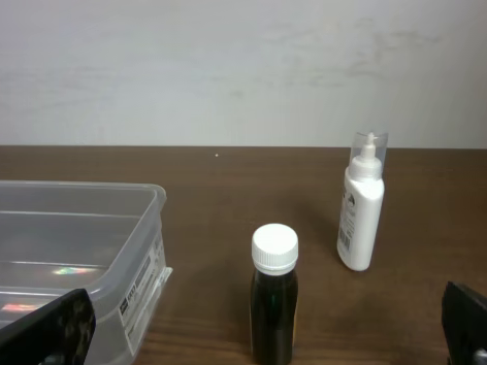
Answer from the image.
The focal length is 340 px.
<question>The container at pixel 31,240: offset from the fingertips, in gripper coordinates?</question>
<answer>Left 23.3 centimetres, down 12.6 centimetres, forward 21.7 centimetres</answer>
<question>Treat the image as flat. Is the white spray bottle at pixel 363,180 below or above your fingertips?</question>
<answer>Above</answer>
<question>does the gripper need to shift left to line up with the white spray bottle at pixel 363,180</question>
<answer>Nope</answer>
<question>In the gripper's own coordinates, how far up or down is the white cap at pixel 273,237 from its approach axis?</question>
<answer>Down 4.8 centimetres</answer>
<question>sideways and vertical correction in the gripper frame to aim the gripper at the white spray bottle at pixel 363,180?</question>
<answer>Right 9.7 centimetres, down 5.0 centimetres</answer>
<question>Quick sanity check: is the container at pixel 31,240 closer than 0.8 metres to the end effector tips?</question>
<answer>Yep</answer>
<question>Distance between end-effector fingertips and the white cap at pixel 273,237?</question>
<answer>12.0 centimetres</answer>
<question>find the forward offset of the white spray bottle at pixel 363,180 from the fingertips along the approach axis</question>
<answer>20.2 centimetres</answer>
